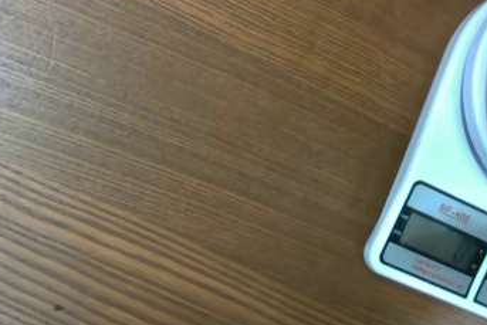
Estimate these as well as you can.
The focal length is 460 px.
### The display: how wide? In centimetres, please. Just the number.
2.1

